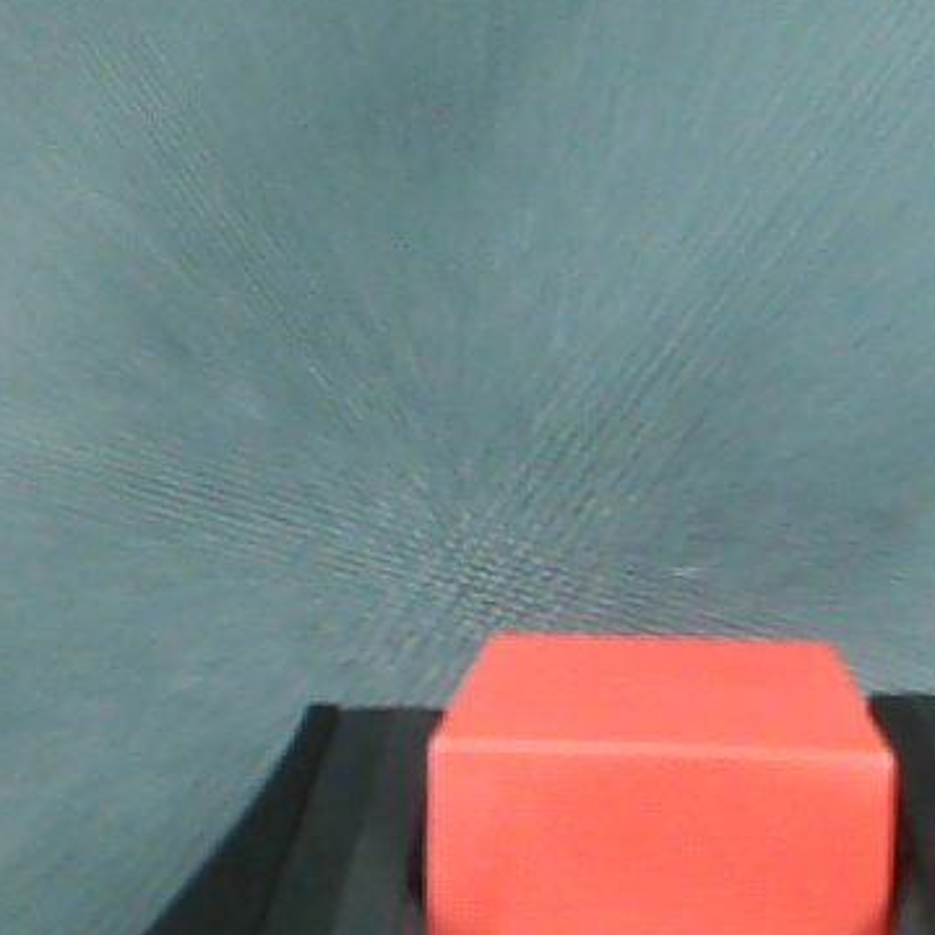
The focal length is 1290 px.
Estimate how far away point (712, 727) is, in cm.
9.7
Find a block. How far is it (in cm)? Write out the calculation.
Pixel: (657, 876)
Endpoints: (422, 868), (896, 876)
Size in pixels = √((896 - 422)² + (876 - 868)²) = 474 px
Real size ≈ 3.4 cm
Distance = focal length · real size / size in pixels = 1290 · 3.4 / 474 = 9.3 cm
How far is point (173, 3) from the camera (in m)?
0.187
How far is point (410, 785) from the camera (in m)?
0.099
